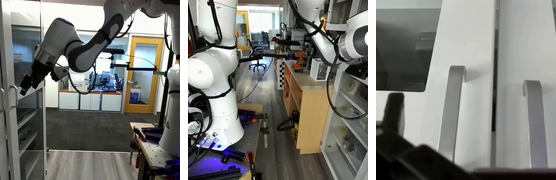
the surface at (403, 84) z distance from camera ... 24in
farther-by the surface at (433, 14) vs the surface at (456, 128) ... 9in
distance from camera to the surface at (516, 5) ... 15in
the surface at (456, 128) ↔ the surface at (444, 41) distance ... 5in
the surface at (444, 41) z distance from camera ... 13in
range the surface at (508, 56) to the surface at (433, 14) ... 7in
